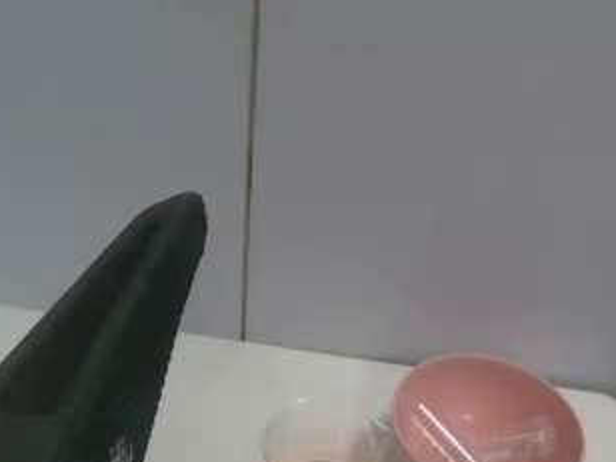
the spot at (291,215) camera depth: 57.8 centimetres
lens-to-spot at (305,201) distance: 56.9 centimetres
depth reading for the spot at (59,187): 60.2 centimetres
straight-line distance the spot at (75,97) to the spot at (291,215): 19.9 centimetres
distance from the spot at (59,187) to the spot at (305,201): 21.8 centimetres
